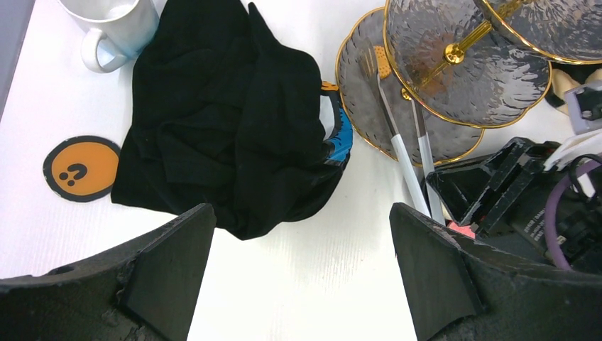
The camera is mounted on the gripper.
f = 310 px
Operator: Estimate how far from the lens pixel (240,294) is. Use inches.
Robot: Around 15.0 in.
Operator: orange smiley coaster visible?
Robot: Yes.
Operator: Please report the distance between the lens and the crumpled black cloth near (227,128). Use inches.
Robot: Around 13.8 in.
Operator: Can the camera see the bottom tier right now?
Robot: Yes.
